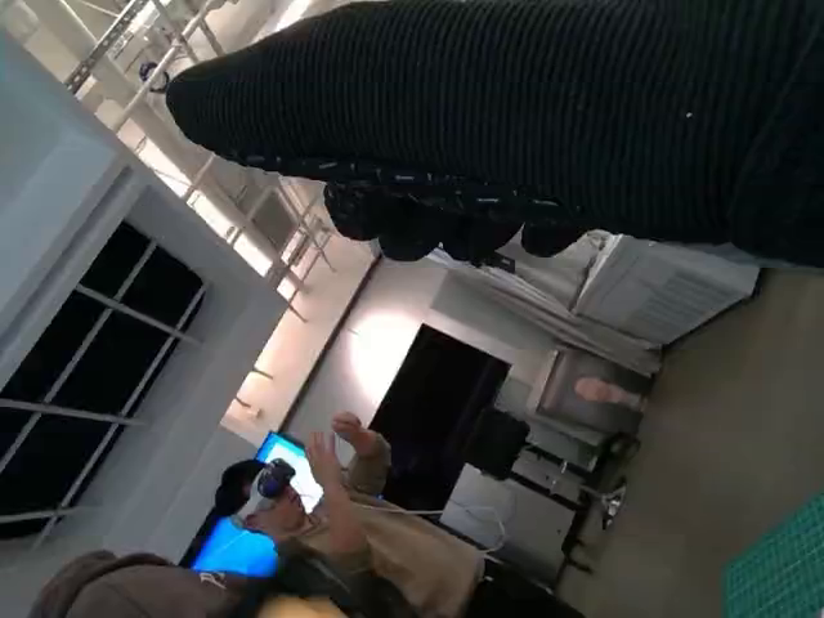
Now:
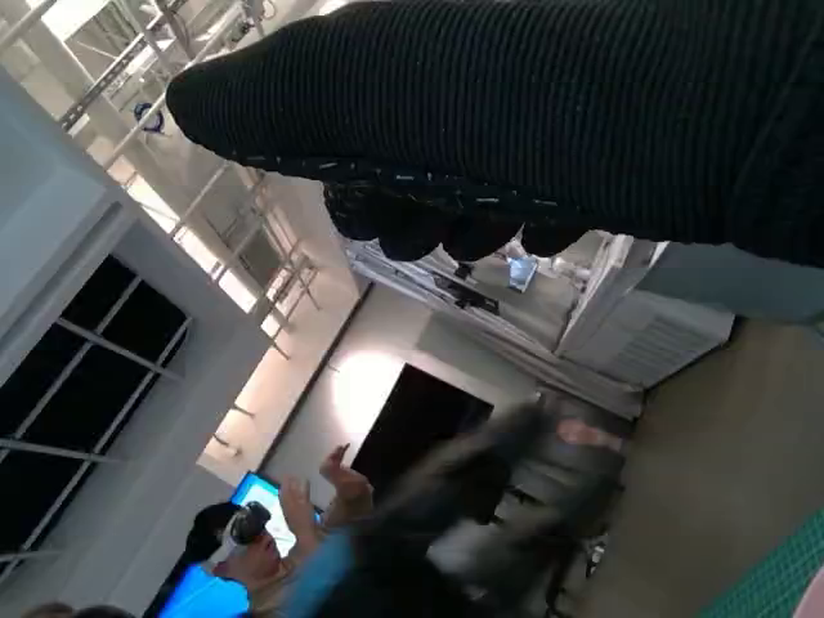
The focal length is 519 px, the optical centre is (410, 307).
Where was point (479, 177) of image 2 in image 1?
on the gripper
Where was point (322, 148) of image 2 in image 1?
on the gripper
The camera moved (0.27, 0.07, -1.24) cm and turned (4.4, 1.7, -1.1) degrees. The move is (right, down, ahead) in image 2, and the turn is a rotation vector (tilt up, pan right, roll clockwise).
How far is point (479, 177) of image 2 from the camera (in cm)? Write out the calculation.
Match in image 1: it moves with the camera, so can't triangulate
Estimated depth: about 7.1 cm
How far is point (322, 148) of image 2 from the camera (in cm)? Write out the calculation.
Match in image 1: it moves with the camera, so can't triangulate
Estimated depth: about 7.9 cm
